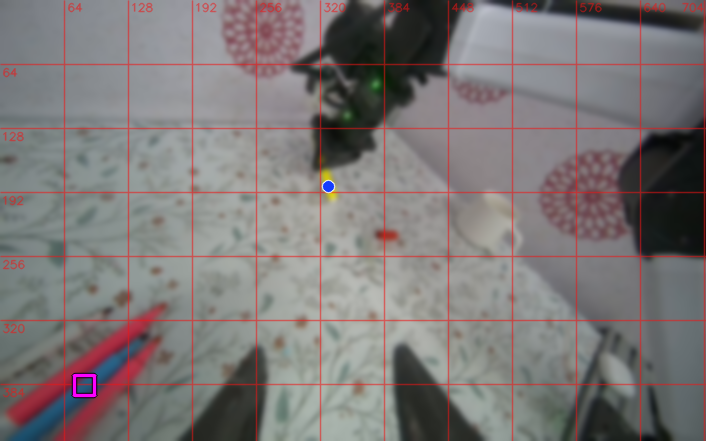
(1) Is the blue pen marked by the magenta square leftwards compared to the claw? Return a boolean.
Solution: true
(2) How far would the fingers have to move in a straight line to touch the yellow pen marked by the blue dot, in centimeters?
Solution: 38.7 centimeters
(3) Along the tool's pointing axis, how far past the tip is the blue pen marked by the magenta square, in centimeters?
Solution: 6.8 centimeters
